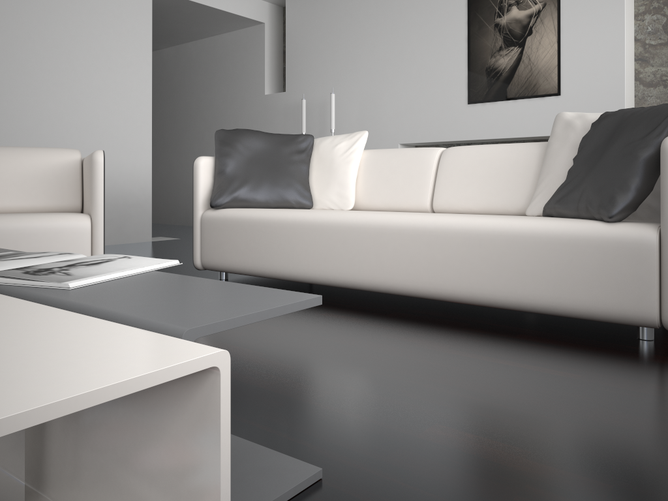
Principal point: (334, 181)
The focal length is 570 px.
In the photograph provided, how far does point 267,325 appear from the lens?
6.76 ft

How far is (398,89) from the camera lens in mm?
5160

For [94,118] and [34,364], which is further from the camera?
[94,118]

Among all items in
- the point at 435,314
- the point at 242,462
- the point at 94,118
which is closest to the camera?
the point at 242,462

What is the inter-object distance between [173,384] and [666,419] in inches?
42.7

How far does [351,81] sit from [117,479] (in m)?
4.93

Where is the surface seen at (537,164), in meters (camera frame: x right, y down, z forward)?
(0.91, -0.08, 2.59)

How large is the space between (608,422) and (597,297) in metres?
0.71

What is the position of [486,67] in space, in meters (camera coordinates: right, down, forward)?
(1.23, -0.92, 4.63)

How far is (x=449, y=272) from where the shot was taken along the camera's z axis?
2.17 meters

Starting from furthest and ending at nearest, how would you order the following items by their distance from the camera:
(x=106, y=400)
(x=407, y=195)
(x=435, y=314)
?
(x=407, y=195) > (x=435, y=314) > (x=106, y=400)

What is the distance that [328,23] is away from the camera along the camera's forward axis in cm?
568

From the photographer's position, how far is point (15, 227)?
232 centimetres

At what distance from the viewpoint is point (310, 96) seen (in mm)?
5822

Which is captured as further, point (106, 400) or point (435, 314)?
point (435, 314)

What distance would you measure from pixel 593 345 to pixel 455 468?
38.7 inches

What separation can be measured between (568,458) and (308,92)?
5.03m

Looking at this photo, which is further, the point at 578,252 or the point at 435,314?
the point at 435,314

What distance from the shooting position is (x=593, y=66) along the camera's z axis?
4124 mm

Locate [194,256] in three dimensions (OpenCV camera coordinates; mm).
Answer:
(-741, 398, 3042)

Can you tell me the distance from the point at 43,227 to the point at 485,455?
1.99m

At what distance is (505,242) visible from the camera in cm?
204

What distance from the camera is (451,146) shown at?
514 centimetres
